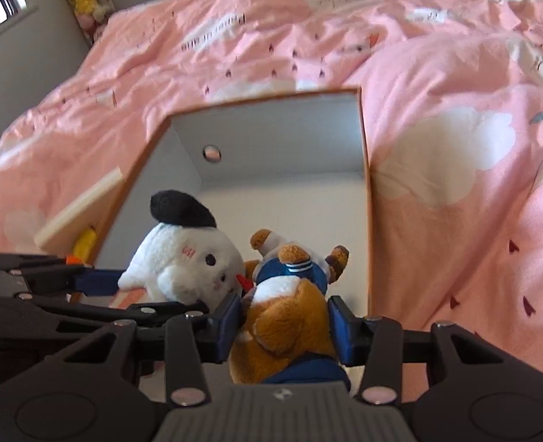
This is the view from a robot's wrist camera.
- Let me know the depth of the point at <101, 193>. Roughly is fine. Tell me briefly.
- The camera is 39 centimeters from the point at <101, 193>.
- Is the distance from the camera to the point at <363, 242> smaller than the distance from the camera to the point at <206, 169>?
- Yes.
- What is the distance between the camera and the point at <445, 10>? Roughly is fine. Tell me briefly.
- I'd estimate 60 centimeters.
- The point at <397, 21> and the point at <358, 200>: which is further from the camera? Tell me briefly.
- The point at <397, 21> is the farther one.
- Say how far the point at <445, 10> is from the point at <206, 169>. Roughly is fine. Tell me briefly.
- Just about 71 centimeters.
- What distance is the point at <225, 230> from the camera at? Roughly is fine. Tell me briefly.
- That's 37 centimeters.
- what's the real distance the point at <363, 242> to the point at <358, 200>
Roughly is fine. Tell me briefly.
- roughly 5 centimeters
